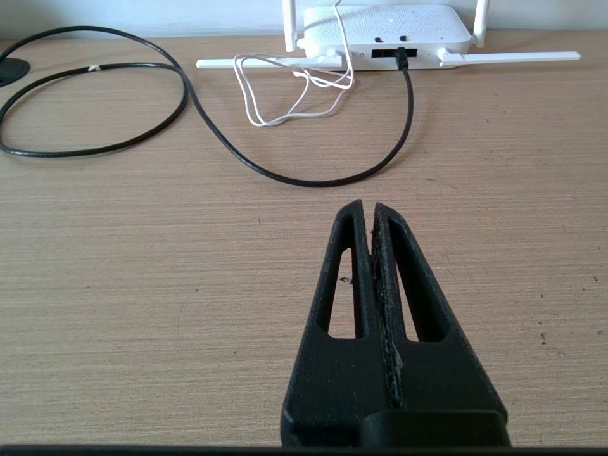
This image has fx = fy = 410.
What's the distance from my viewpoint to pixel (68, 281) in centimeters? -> 32.9 cm.
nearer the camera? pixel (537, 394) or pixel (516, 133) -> Pixel (537, 394).
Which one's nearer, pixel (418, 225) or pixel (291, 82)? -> Pixel (418, 225).
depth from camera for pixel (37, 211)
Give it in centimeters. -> 38.4 cm.
